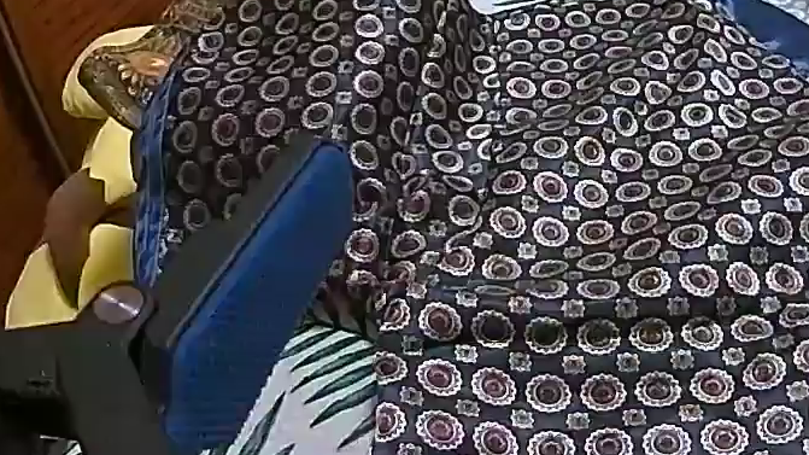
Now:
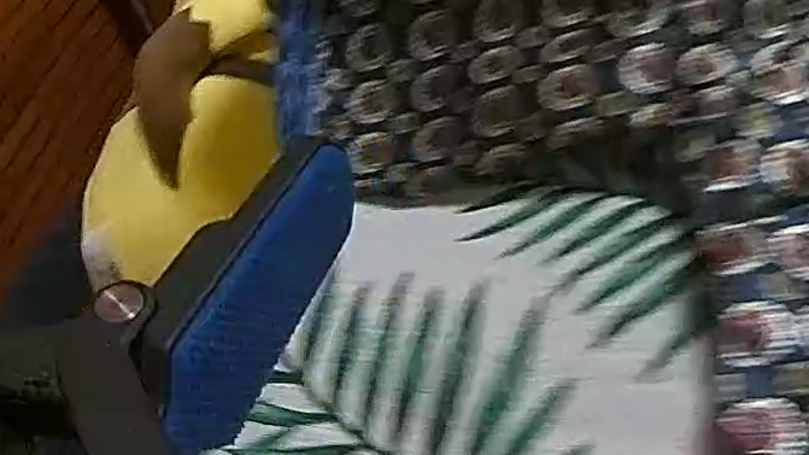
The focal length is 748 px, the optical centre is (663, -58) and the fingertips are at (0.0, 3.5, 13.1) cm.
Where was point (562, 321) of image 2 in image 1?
[294, 407]
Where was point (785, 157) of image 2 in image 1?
[430, 313]
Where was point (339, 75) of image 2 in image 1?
[174, 233]
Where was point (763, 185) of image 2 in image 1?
[415, 330]
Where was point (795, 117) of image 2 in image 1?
[458, 285]
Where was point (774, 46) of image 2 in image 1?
[464, 232]
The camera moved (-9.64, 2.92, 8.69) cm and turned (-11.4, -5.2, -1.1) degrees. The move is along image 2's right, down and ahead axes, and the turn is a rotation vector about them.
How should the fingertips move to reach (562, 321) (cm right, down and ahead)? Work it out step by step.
Match in image 1: (294, 407)
Lens distortion: too large to triangulate
Depth by eye: about 17.6 cm
Right of the camera: about -2.6 cm
Down from the camera: about 9.9 cm
Offset = (right, down, depth) - fingertips = (-2.6, 9.9, 17.6) - (0.0, 3.5, 13.1) = (-2.6, 6.4, 4.5) cm
Is that point where the fingertips would close? no
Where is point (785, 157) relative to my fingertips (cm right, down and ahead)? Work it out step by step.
Match in image 1: (430, 313)
Lens distortion: too large to triangulate
Depth by eye: about 19.7 cm
Right of the camera: about 3.4 cm
Down from the camera: about 5.9 cm
Offset = (right, down, depth) - fingertips = (3.4, 5.9, 19.7) - (0.0, 3.5, 13.1) = (3.4, 2.4, 6.6) cm
Is that point where the fingertips would close? no
